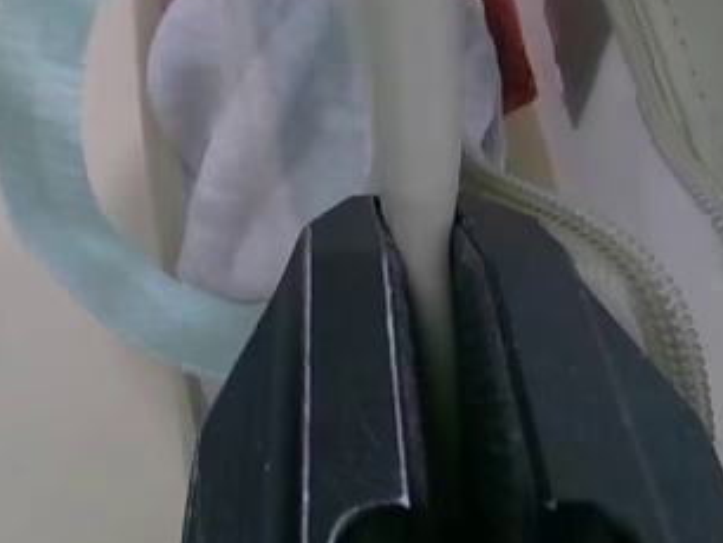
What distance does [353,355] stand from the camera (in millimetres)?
67

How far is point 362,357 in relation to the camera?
0.067m

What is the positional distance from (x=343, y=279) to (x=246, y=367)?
0.010 m

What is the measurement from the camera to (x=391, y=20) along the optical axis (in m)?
0.086

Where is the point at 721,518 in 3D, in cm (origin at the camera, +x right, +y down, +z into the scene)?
(2.3, 1.5, 6.1)

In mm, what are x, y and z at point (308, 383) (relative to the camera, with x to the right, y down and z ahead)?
(-4, 8, 65)

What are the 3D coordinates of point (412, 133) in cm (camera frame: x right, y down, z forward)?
(0.5, -1.3, 8.4)

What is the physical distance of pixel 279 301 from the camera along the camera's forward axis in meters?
0.074

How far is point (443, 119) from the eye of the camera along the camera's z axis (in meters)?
0.085

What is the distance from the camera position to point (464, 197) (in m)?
0.085

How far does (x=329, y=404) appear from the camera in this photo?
0.064 metres

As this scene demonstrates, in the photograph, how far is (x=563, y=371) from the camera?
2.59 inches

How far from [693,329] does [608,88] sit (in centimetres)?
4.2

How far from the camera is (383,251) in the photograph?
0.077m
